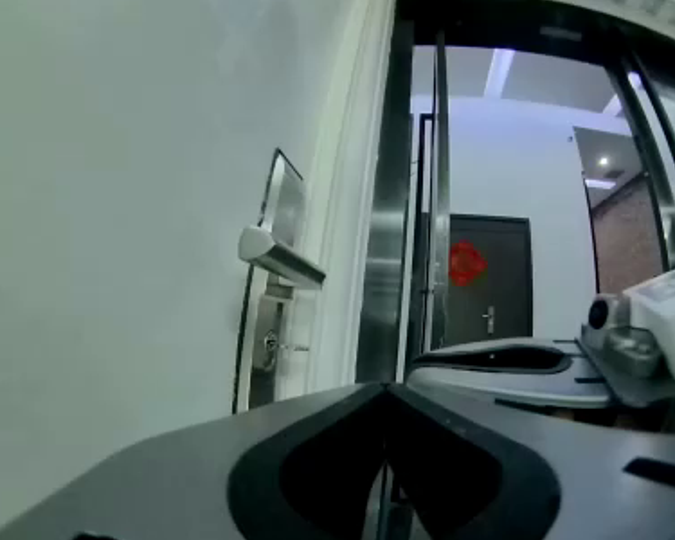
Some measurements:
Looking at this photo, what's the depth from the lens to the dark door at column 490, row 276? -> roughly 3150 mm
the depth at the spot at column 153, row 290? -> roughly 161 mm
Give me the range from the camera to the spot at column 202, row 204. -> roughly 193 mm
